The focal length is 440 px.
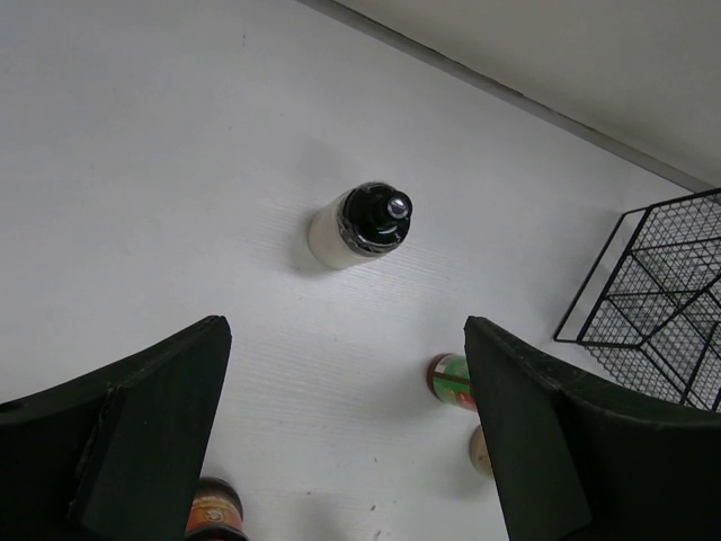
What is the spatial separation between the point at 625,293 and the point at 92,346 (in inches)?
24.25

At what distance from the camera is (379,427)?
0.45 m

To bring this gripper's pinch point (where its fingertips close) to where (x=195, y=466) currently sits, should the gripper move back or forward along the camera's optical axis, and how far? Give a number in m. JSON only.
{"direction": "back", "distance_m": 0.030}

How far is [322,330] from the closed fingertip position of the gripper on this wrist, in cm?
29.1

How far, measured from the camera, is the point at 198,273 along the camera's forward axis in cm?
39.8

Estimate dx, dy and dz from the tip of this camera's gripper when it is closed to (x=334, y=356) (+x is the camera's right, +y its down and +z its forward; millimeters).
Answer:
(-23, 63, 288)

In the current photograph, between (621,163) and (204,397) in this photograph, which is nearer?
(204,397)

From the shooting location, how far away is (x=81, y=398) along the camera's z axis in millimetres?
78

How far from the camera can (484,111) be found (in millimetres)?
532

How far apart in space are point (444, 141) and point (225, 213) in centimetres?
26.0

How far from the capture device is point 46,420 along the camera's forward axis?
2.52 inches

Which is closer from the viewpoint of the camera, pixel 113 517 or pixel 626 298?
pixel 113 517

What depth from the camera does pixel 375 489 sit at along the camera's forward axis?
0.44m

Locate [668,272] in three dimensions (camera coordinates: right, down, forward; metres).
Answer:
(0.434, -0.007, 0.621)

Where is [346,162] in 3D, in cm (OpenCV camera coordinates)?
(-1.8, -11.9, 46.0)

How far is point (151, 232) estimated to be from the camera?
386 mm

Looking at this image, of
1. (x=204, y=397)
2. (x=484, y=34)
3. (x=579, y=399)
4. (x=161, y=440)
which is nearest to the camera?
(x=579, y=399)

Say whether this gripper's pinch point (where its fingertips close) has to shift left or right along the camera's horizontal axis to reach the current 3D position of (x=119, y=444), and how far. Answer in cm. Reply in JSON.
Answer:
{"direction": "left", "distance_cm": 4.0}

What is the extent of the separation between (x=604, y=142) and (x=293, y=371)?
1.718ft

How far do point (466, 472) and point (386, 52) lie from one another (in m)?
0.47

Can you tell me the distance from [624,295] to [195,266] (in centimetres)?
51.5

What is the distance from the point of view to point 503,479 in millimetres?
111

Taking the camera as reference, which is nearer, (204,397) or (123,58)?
(204,397)

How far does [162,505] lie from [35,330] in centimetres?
33.0

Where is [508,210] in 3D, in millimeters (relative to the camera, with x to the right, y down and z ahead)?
(176, -81, 533)

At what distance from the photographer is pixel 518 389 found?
10.0 cm

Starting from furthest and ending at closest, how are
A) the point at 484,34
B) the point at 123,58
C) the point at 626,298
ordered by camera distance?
the point at 626,298 > the point at 484,34 > the point at 123,58
